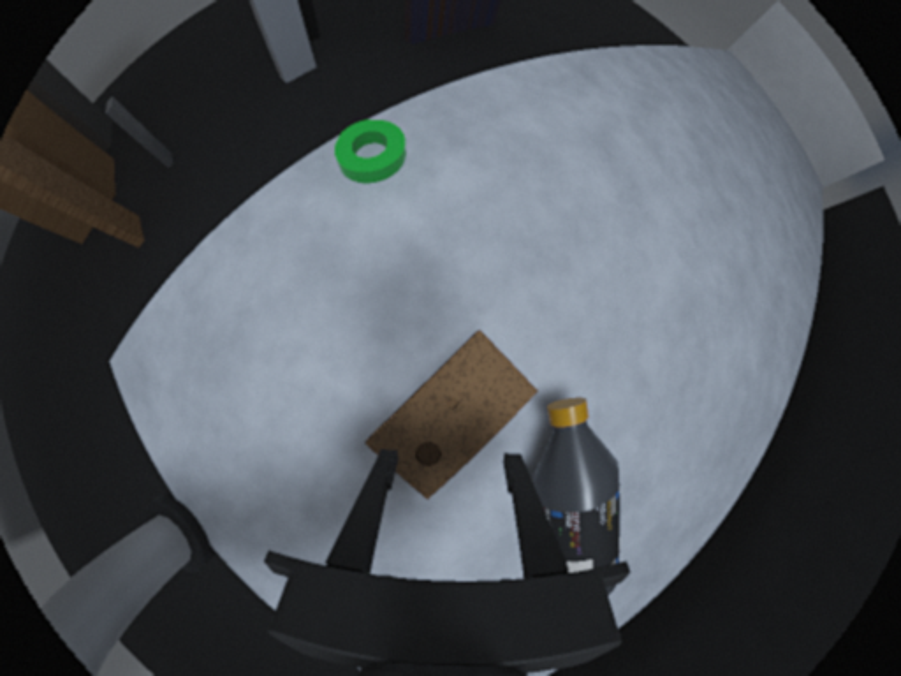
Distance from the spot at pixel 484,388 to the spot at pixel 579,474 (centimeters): 9.3
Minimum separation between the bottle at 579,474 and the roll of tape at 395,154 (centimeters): 22.9
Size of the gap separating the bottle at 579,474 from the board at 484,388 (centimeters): 1.3
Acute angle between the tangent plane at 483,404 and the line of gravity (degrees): 90
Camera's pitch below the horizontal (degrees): 83
